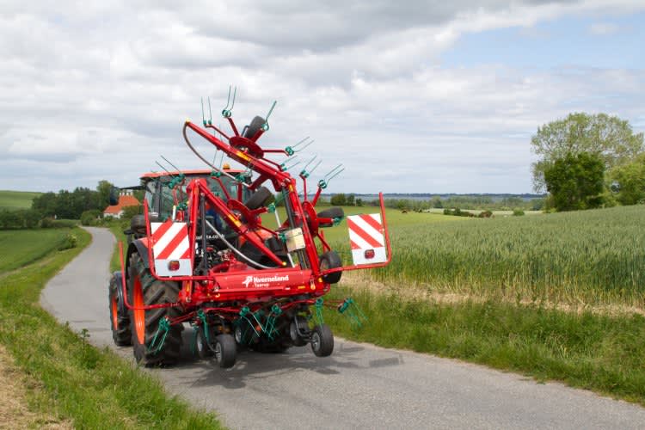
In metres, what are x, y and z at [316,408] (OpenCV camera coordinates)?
(-0.05, 1.71, 5.57)

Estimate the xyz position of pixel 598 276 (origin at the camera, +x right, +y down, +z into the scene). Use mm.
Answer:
(4256, 947, 9742)

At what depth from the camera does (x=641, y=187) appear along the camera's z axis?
65125 millimetres

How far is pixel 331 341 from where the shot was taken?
21.2ft

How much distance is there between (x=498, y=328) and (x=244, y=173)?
3626mm

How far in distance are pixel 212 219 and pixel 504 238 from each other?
8.72 metres

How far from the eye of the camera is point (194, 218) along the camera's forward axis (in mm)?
6820

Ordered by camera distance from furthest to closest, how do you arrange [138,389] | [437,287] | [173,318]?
[437,287] > [173,318] > [138,389]

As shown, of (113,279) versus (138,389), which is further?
(113,279)

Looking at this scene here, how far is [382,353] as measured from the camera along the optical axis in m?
7.73

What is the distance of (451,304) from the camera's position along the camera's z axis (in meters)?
9.05

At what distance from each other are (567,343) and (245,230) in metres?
3.81

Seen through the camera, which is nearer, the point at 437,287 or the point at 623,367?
the point at 623,367

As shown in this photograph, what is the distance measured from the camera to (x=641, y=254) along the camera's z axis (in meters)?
9.76

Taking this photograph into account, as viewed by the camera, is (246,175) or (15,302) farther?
(15,302)

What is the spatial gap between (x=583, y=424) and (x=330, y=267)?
9.52 feet

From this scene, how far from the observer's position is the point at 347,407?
5578 mm

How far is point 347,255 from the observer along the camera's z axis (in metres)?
18.6

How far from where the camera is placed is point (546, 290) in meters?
9.90

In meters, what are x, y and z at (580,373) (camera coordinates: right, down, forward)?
(2.47, 1.52, 6.08)

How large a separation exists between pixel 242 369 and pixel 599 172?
69551 mm

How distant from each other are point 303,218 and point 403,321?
2780mm

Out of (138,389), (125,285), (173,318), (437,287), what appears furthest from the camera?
(437,287)
